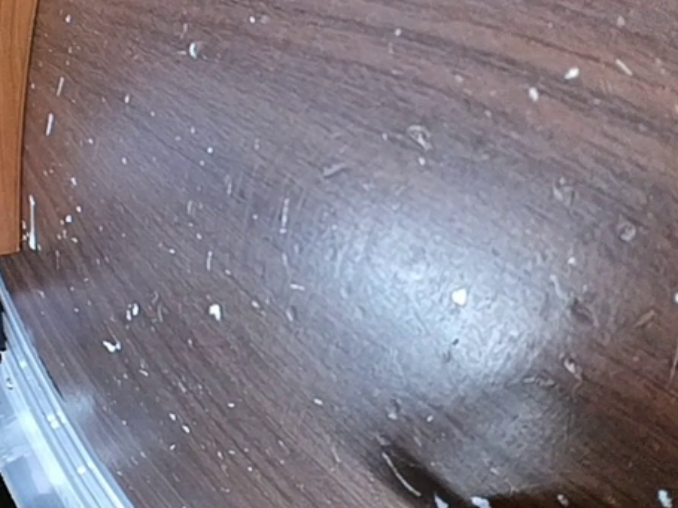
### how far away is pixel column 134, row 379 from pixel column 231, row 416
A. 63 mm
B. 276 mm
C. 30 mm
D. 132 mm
A

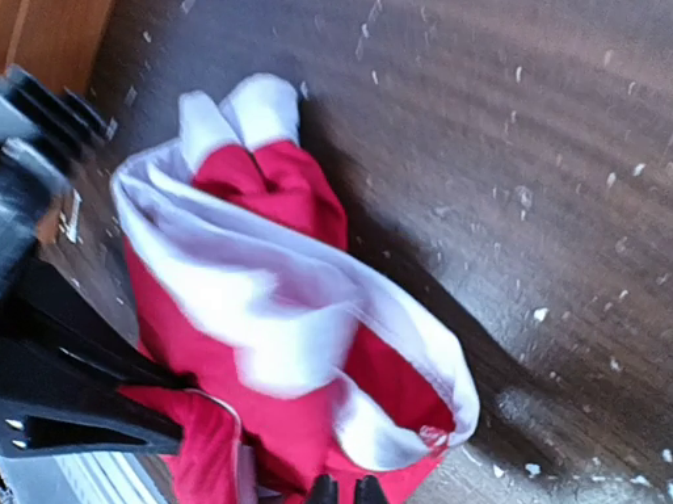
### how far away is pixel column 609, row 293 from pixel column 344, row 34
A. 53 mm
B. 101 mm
B

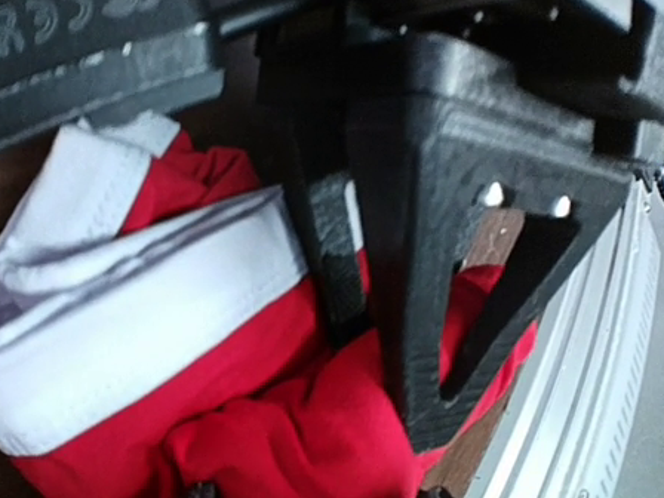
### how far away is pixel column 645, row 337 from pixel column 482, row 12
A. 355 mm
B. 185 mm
A

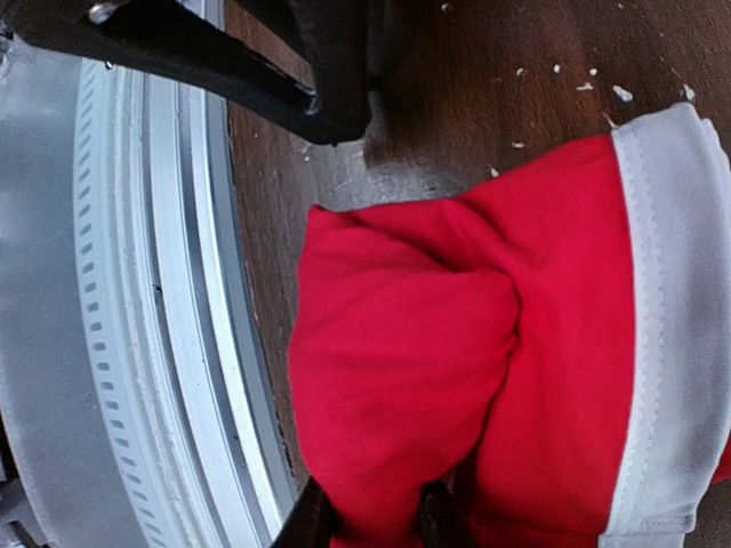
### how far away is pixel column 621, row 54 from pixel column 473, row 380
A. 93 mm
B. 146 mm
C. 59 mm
A

